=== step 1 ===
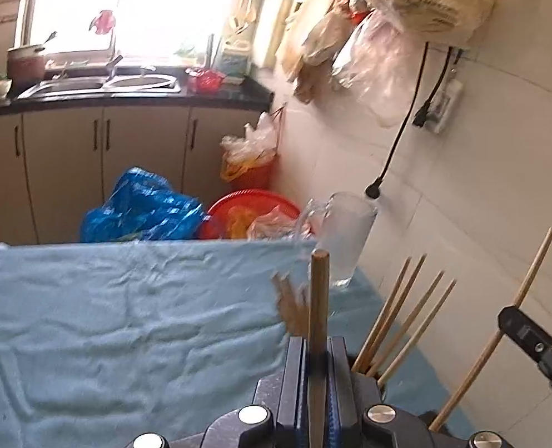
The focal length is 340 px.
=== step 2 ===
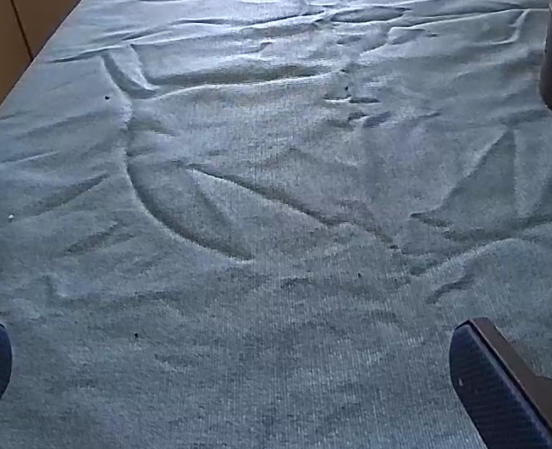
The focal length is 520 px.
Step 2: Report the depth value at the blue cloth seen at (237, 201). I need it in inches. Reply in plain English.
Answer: Close to 11.8 inches.
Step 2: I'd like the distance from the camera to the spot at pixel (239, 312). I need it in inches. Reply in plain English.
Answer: Estimated at 9.6 inches.
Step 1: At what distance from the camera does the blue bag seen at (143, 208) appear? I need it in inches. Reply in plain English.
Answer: That's 33.9 inches.
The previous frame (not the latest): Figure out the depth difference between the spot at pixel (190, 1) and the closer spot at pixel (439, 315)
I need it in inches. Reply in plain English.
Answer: About 36.6 inches further away.
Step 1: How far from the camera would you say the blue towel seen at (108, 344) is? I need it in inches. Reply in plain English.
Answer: 15.1 inches.
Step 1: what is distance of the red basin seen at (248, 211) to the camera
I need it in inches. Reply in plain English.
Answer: Approximately 40.4 inches.
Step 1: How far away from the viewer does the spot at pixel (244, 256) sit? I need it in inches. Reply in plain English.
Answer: It's about 23.7 inches away.
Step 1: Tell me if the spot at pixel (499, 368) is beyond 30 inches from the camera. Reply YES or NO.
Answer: NO.
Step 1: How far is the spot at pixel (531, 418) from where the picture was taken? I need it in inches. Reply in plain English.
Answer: Somewhere near 14.7 inches.
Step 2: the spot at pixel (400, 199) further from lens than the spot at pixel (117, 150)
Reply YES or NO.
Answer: NO.
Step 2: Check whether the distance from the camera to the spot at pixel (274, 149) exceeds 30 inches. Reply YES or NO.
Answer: NO.
